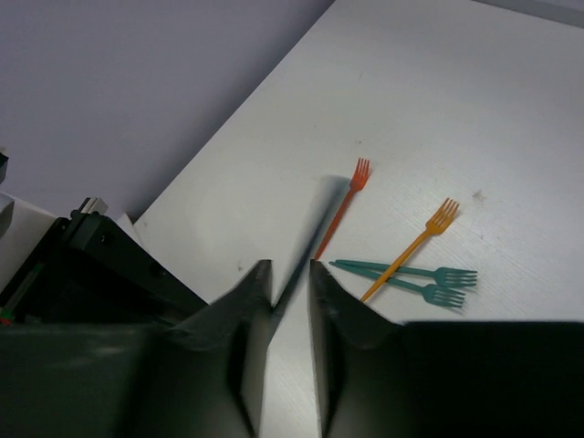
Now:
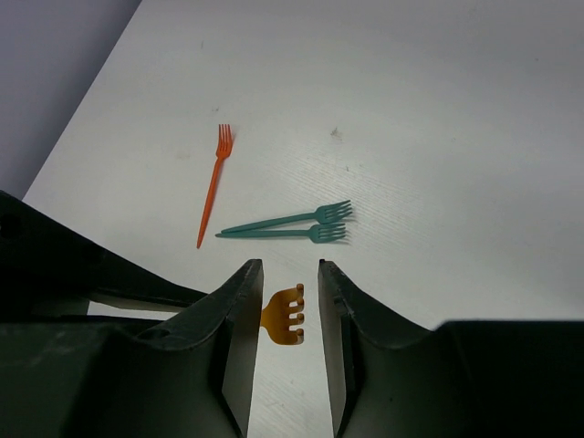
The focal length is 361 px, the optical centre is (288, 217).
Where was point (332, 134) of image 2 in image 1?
[474, 196]
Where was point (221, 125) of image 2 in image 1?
[361, 159]
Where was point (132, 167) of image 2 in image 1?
[269, 176]
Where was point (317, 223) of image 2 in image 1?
[434, 282]
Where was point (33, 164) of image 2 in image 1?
[189, 151]
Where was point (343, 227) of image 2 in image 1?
[463, 297]
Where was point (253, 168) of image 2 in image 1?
[382, 208]
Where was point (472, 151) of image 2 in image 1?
out of view
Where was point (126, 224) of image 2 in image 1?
[251, 227]
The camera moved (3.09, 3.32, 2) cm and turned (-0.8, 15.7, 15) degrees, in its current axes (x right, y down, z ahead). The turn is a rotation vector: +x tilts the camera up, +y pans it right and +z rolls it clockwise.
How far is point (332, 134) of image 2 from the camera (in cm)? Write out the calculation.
Match in image 1: (474, 196)
Lens distortion: small
Corrected for the turn = (474, 196) rotated by (0.8, -15.7, -15) degrees = (352, 162)
Disparity in y = 162 - 134 = 28 px
Pixels from centre = 162 - 217 = -55 px
Depth = (focal length * move down - pixels from centre * move ahead) / disparity = (361 * 3.32 - (-55) * 2) / 28 = (1198.52 - (-110)) / 28 = 1308.52 / 28 = 46.7 cm
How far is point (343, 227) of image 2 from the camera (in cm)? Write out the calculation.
Match in image 1: (463, 297)
Lens distortion: small
Corrected for the turn = (463, 297) rotated by (0.8, -15.7, -15) degrees = (366, 253)
Disparity in y = 253 - 227 = 26 px
Pixels from centre = 253 - 217 = 36 px
Depth = (focal length * move down - pixels from centre * move ahead) / disparity = (361 * 3.32 - 36 * 2) / 26 = (1198.52 - 72) / 26 = 1126.52 / 26 = 43.3 cm
